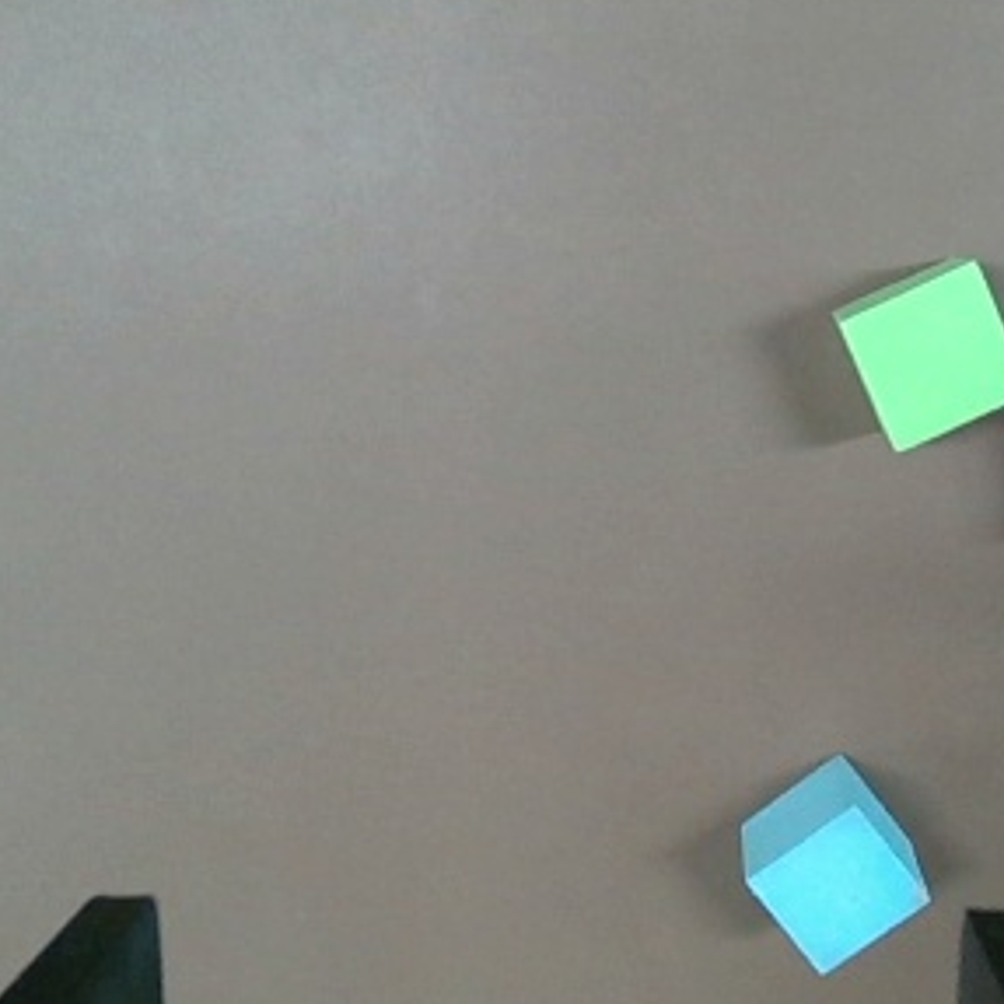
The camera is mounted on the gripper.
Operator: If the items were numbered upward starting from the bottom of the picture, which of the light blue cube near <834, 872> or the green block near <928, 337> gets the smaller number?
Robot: The light blue cube.
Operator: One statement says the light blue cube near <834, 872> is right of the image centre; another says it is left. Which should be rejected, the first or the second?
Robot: The second.
